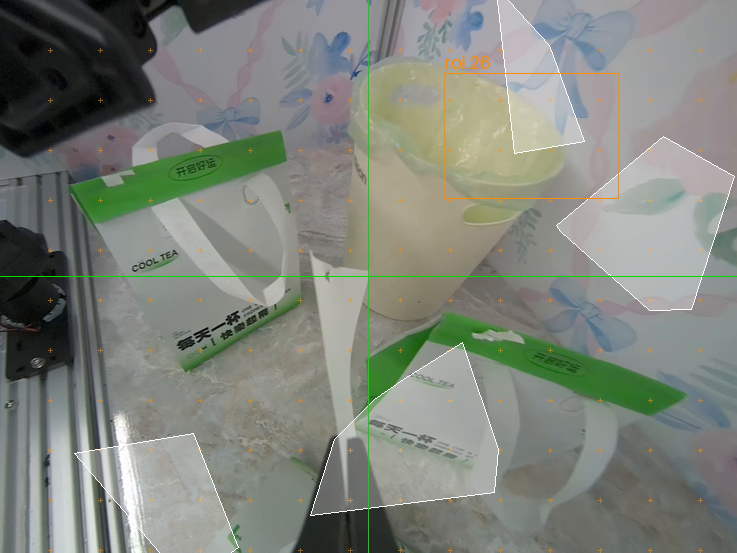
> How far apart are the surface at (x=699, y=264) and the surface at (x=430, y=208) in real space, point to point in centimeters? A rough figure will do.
39
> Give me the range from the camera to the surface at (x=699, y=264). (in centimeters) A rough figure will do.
43
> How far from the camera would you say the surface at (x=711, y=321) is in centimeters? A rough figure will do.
44
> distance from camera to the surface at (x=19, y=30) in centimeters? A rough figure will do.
8
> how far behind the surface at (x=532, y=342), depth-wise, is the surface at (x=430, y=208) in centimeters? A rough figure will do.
11
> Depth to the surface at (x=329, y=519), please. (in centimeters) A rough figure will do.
6
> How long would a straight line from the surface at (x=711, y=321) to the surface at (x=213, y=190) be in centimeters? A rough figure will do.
65
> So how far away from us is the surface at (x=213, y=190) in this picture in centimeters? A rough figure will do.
32
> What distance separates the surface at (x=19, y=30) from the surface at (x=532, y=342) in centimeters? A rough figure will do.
29
